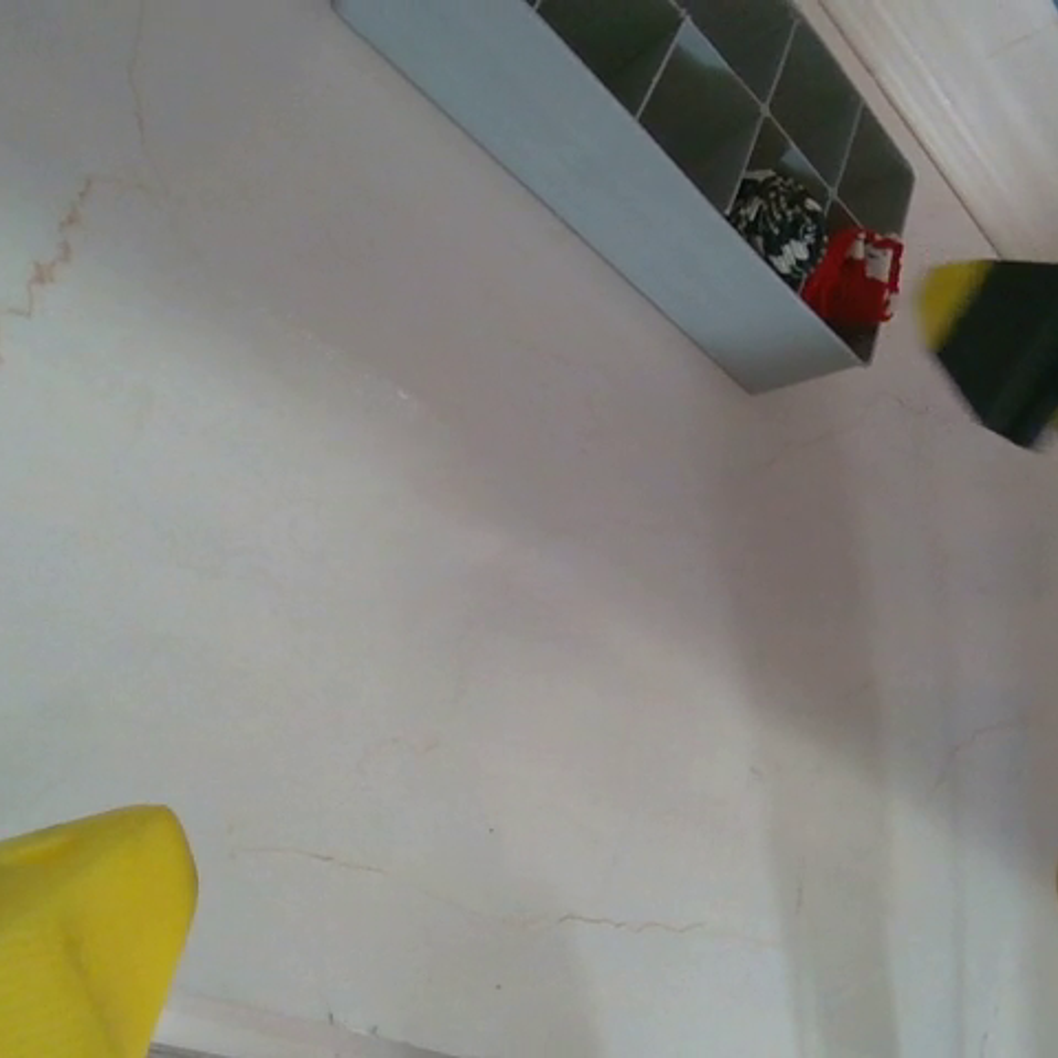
is the red sock near column 856, row 276 more than 1 in across
(1) Yes
(2) No
(1) Yes
Toward which side of the frame must the red sock near column 856, row 276 be moved to get to the tray near column 565, row 133? Choose left or right.
(1) right
(2) left
(2) left
To get to the striped sock near column 785, row 214 in this view, which way must the tray near column 565, row 133 slide, left or right?
(1) right
(2) left
(1) right
